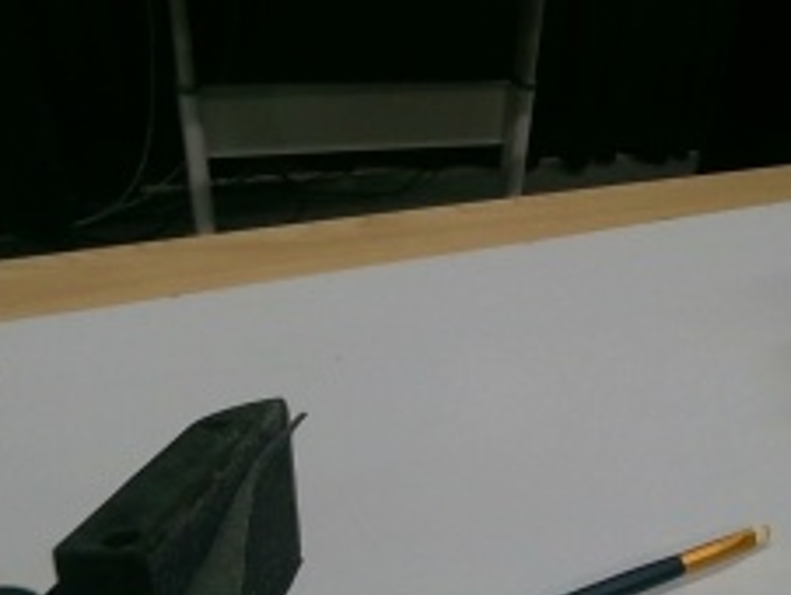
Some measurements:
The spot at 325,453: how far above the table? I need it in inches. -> 0.0
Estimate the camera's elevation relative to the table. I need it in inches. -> 8.1
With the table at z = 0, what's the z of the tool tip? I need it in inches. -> 5.1
